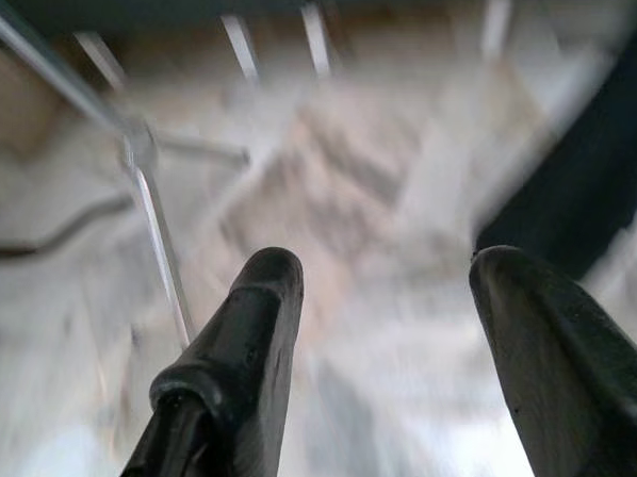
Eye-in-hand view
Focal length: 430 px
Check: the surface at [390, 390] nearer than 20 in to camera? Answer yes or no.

No.

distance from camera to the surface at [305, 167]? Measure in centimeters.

About 95 cm.

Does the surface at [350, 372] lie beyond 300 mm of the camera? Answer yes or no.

Yes.

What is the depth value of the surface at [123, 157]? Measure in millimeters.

Estimated at 608 mm.

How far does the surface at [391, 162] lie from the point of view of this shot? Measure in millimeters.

It's 905 mm away.

